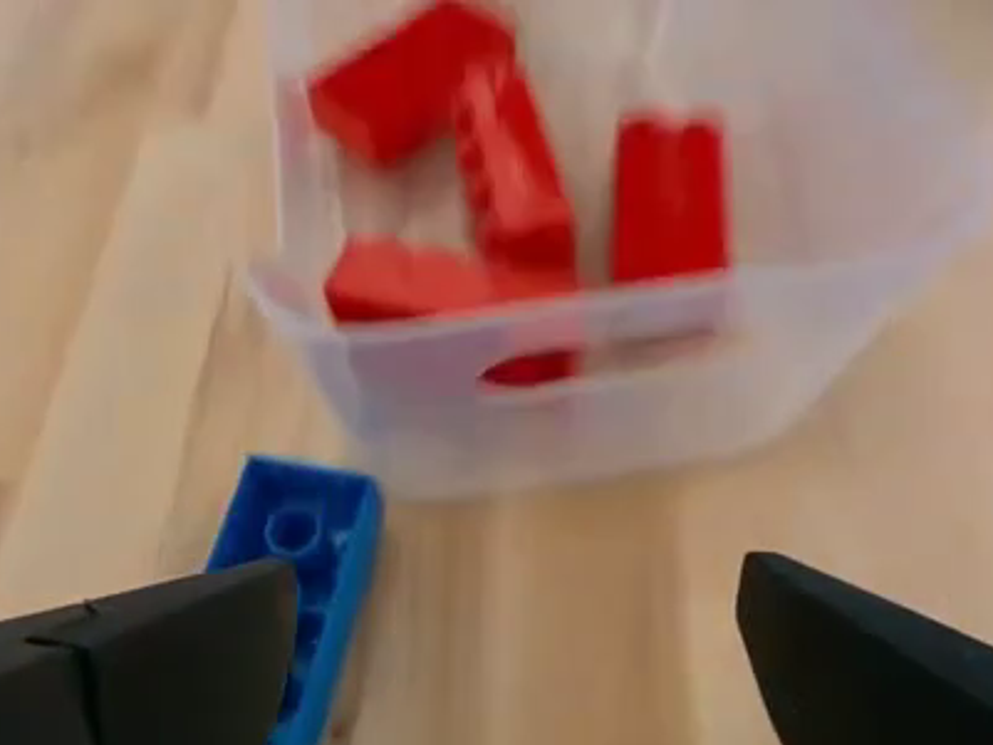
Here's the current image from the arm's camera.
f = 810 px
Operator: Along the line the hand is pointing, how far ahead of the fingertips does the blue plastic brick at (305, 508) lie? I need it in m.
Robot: 0.077
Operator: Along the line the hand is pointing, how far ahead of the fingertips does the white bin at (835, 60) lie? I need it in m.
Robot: 0.221
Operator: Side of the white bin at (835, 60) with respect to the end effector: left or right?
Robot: right
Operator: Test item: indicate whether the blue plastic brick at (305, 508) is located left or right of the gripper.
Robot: left
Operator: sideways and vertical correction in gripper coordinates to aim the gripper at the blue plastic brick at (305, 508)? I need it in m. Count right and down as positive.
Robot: [-0.043, 0.021]
